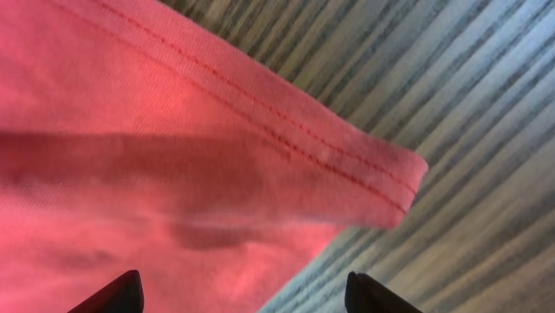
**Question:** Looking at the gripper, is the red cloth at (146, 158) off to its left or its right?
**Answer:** left

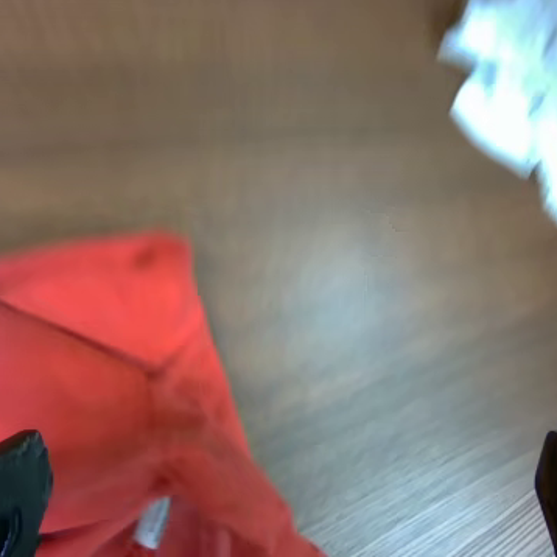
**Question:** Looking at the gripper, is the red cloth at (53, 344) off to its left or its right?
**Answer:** left

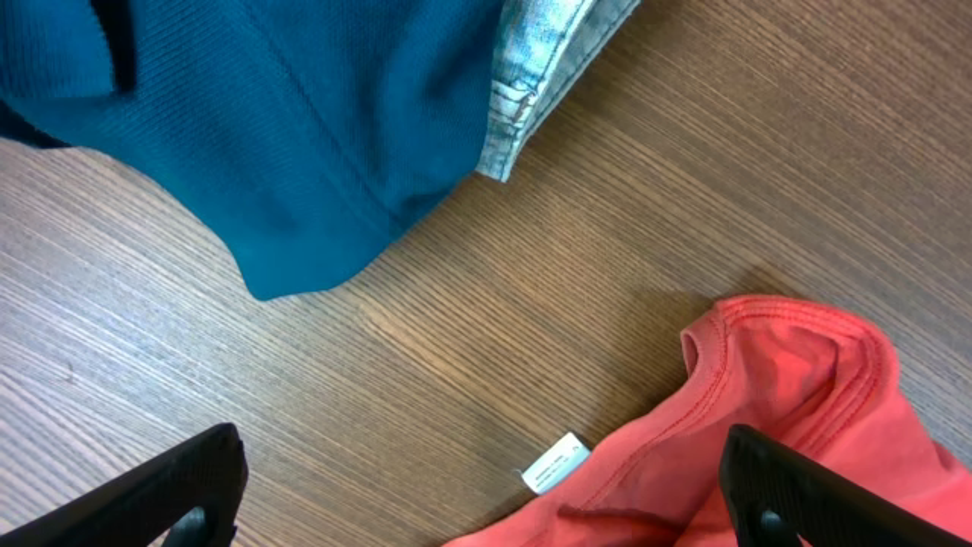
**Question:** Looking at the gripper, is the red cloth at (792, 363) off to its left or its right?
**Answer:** right

